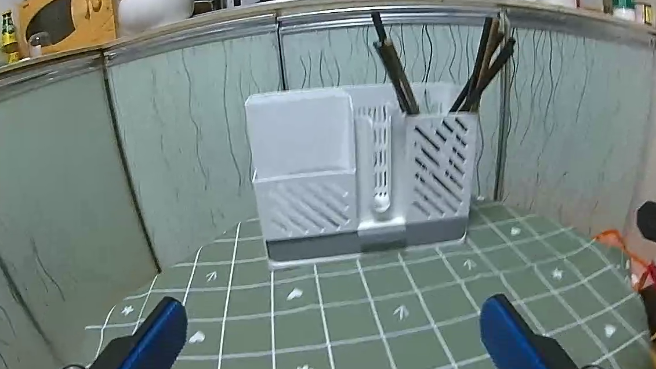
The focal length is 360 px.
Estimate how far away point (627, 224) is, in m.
0.73
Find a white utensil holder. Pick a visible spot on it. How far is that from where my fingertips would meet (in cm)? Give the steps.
Where the fingertips would meet: pixel (330, 296), depth ≈ 13.1 cm
White utensil holder: pixel (391, 178), depth ≈ 36.8 cm
Ahead = object depth − fingertip depth = 36.8 − 13.1 = 23.7 cm
Right of the fingertips ≈ 6.3 cm
Down from the fingertips ≈ -6.0 cm
Distance = √(ahead² + right² + down²) = √(23.7² + 6.3² + (-6.0)²) = 25.2 cm
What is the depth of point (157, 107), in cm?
73.5
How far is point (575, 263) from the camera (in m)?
0.35
